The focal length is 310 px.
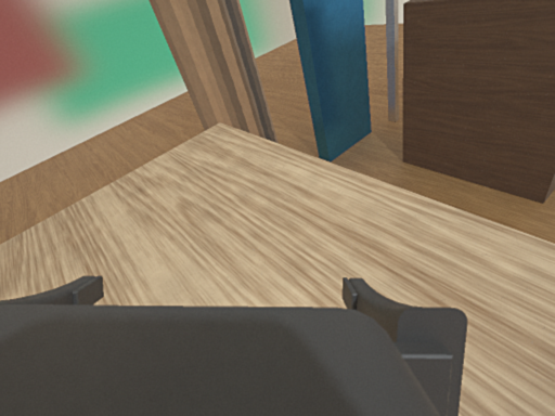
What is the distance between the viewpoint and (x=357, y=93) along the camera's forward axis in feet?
6.886

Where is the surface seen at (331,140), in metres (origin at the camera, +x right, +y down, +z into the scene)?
(0.361, -0.455, 2.108)

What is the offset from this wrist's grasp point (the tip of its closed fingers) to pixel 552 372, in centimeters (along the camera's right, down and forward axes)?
(23.7, 9.5, 11.4)

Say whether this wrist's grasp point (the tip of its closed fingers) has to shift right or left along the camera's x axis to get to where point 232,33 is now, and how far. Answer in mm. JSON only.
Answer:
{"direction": "left", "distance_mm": 180}

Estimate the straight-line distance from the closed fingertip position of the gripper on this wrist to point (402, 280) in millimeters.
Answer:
264

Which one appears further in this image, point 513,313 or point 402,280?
point 402,280

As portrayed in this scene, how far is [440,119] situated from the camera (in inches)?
64.38

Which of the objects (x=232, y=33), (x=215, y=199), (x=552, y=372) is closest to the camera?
(x=552, y=372)

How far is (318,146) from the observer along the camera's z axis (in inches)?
86.08

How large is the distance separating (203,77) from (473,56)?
140.6cm

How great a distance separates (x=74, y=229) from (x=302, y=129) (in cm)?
229.4

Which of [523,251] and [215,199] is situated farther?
[215,199]

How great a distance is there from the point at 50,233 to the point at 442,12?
163.2cm

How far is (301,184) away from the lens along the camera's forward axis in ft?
1.686

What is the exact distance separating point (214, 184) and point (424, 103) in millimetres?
1483

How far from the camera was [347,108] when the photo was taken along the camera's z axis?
2094 mm

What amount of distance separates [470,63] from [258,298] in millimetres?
1529

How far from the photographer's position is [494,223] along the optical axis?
1.191 feet

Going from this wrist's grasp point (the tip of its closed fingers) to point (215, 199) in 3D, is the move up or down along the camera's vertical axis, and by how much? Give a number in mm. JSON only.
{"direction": "up", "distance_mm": 47}

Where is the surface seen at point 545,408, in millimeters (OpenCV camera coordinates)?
(196, 147, 229)

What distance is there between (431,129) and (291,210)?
1.543 metres

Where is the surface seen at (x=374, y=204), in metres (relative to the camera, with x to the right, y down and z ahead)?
(0.135, -0.005, 0.437)

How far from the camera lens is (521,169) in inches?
57.81

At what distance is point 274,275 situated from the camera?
0.385m

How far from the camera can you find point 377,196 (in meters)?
0.447

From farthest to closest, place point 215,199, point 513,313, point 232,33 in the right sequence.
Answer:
point 232,33 → point 215,199 → point 513,313

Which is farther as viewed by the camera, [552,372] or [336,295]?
[336,295]
